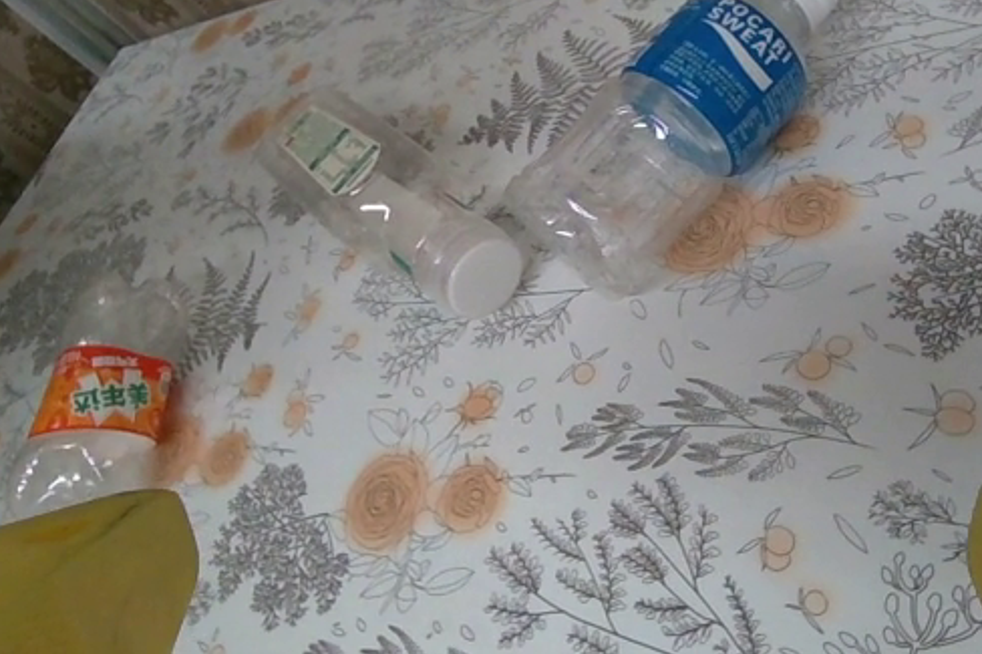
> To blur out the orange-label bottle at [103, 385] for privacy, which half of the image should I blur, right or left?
left
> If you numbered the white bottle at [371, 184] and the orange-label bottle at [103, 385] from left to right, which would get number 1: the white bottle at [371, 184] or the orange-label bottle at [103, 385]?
the orange-label bottle
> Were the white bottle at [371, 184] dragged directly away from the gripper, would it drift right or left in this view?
left
